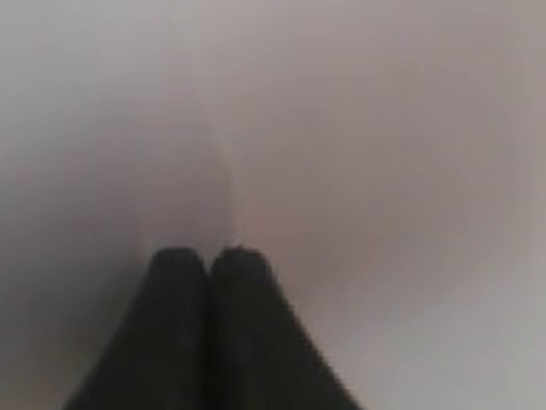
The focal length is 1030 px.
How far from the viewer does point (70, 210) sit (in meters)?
0.118

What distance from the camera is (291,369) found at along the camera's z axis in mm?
92

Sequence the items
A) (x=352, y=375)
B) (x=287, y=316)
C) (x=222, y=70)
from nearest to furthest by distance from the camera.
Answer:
(x=287, y=316) < (x=222, y=70) < (x=352, y=375)

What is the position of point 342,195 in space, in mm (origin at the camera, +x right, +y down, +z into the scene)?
(10, -1, 149)

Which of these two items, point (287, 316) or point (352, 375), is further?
point (352, 375)

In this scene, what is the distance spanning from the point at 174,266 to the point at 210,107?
2.5 centimetres

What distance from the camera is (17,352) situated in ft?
0.389

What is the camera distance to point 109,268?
124 millimetres

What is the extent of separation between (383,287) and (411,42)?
0.122ft

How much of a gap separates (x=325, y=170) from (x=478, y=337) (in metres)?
0.051

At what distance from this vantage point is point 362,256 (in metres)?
0.155

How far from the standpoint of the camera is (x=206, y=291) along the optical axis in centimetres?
10.7

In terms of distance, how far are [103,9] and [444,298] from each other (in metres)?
0.082

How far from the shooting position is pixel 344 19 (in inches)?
5.54

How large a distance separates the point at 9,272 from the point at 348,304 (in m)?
0.057

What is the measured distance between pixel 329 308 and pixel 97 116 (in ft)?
0.169

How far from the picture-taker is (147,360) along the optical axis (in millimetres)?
92

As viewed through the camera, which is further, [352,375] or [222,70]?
[352,375]

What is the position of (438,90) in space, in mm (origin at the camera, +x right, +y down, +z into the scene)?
(25, -17, 158)

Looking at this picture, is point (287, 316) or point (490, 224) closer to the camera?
point (287, 316)

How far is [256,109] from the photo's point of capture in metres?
0.134

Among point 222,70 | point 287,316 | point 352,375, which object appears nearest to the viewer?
point 287,316

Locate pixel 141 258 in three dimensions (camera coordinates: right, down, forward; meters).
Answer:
(-0.016, 0.006, 0.127)
